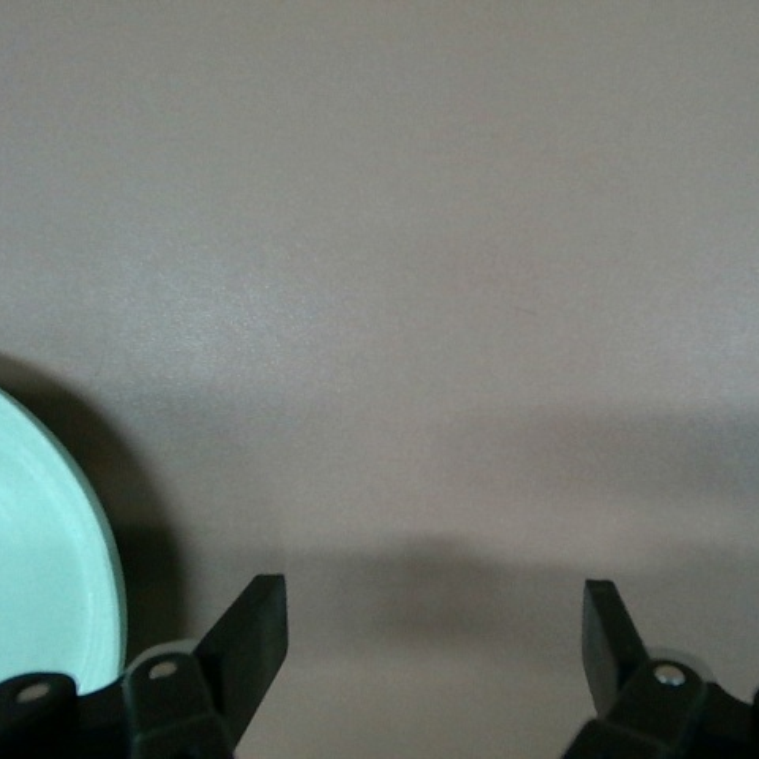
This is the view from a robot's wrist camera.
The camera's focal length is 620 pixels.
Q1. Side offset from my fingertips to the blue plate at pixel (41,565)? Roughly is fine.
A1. For the blue plate: 0.15 m to the left.

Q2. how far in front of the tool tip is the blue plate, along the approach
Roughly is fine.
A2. Something like 0.06 m.

